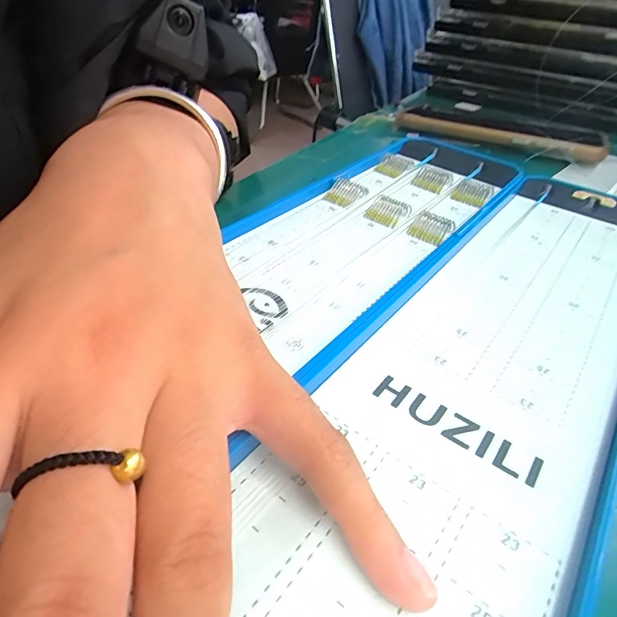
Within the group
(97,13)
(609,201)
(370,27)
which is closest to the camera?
(97,13)

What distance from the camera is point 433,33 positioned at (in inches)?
19.40

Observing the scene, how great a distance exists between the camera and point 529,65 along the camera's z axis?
0.48 meters

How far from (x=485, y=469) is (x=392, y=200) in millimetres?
170

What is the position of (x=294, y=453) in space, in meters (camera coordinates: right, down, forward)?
(-0.004, 0.036, 0.111)

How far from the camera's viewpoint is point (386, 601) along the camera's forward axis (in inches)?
3.86

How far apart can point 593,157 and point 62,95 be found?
1.167 ft

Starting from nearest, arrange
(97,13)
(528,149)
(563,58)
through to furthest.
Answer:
(97,13) → (528,149) → (563,58)

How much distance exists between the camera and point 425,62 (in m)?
0.51

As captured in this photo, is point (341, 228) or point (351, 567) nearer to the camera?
point (351, 567)

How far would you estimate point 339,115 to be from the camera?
774 mm

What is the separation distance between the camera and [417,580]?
9.5cm

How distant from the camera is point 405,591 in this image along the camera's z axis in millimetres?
95

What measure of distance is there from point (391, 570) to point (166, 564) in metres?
0.05

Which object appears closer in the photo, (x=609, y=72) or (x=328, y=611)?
(x=328, y=611)

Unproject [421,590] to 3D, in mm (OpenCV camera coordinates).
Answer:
(24, 59, 94)

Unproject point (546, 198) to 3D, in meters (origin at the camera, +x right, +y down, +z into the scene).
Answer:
(0.151, -0.070, 0.281)

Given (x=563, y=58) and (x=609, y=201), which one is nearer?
(x=609, y=201)

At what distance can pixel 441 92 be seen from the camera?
1.713ft

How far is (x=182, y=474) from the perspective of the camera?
8.5 centimetres

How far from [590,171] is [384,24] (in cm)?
58.6

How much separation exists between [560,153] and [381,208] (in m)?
0.19

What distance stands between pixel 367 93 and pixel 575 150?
21.71 inches
